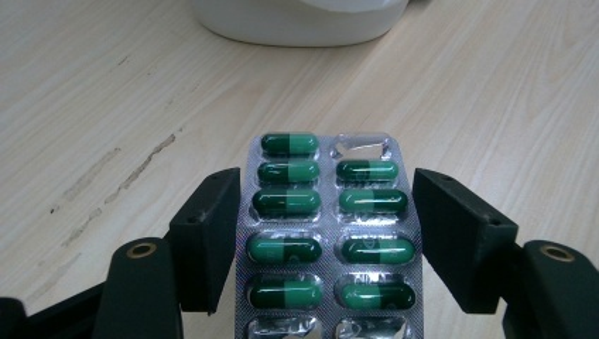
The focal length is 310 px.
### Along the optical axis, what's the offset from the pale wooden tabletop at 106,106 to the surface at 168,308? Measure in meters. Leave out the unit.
-0.17

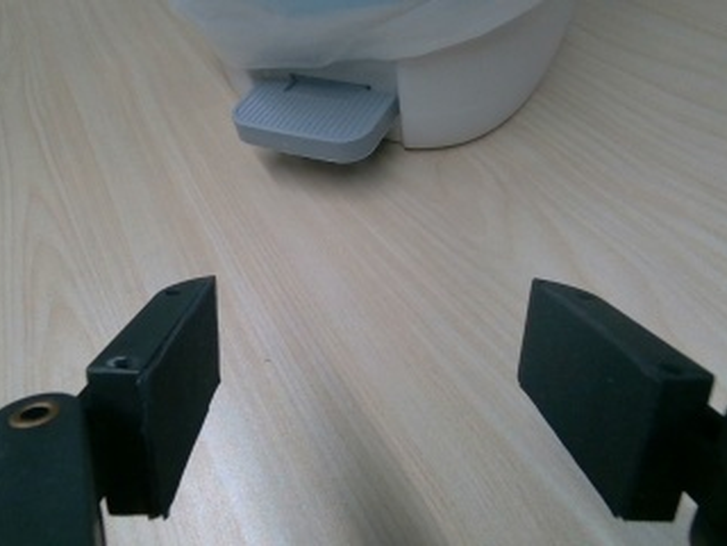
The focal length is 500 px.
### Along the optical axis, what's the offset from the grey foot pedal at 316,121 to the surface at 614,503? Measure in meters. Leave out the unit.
-0.12

